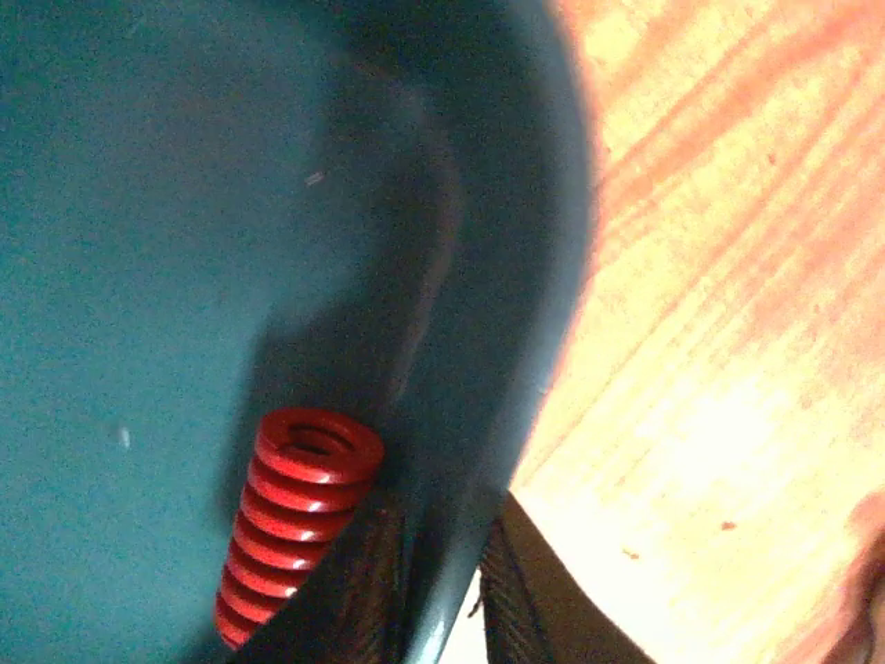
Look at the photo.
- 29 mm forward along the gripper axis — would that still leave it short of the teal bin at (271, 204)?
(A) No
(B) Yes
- (B)
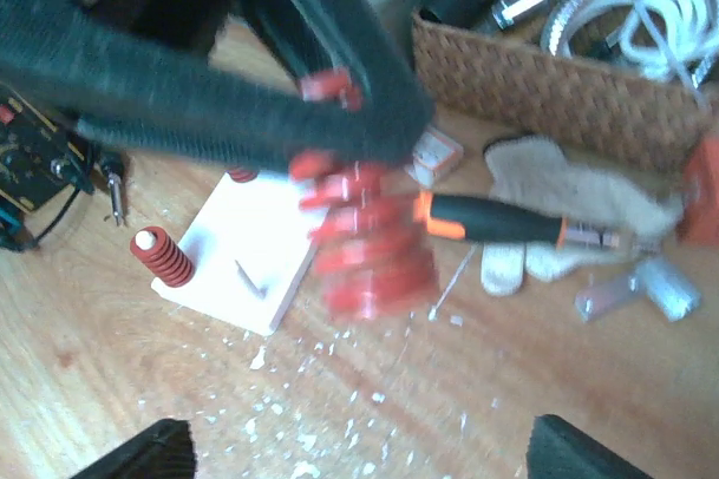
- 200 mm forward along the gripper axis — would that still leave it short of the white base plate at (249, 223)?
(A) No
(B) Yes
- (B)
